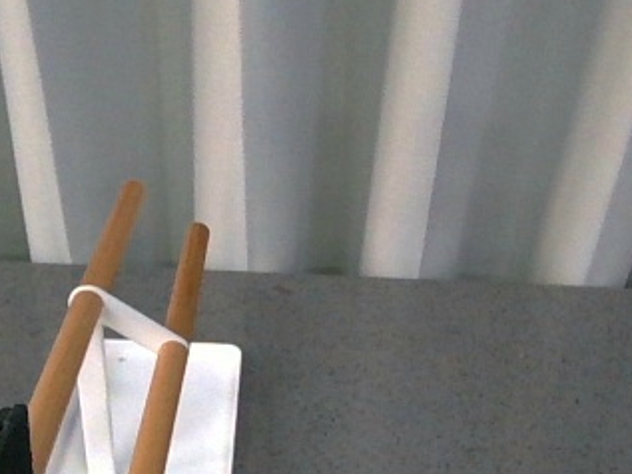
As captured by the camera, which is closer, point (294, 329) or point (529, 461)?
point (529, 461)

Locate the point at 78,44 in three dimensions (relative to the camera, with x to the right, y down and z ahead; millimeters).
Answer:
(-175, -141, 584)

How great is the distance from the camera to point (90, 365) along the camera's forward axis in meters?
0.40

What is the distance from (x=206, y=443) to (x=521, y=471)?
0.20 meters

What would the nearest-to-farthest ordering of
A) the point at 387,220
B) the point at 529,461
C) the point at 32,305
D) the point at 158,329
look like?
the point at 158,329, the point at 529,461, the point at 32,305, the point at 387,220

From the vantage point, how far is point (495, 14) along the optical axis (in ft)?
1.91

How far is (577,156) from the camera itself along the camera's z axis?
2.151 feet

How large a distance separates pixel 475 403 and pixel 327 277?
7.28 inches

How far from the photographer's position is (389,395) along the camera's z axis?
551mm

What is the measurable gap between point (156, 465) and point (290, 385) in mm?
238

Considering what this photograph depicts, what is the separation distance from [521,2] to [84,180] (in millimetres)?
360

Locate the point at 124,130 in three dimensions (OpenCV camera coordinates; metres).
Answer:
(-0.156, -0.086, 0.645)

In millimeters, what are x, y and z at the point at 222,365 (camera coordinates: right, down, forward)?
(-67, 92, 561)

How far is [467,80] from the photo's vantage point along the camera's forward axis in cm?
60.4

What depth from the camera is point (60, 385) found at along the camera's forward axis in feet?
1.08

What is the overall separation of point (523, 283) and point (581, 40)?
0.723 ft

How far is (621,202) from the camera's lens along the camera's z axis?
0.66 metres

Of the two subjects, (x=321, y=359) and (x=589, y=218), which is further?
(x=589, y=218)

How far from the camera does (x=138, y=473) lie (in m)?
0.31

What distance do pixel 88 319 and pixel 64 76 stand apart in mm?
282

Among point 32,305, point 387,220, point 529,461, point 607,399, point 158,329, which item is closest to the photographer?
point 158,329

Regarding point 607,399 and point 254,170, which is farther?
point 254,170

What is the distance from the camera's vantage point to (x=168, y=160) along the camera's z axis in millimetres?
671
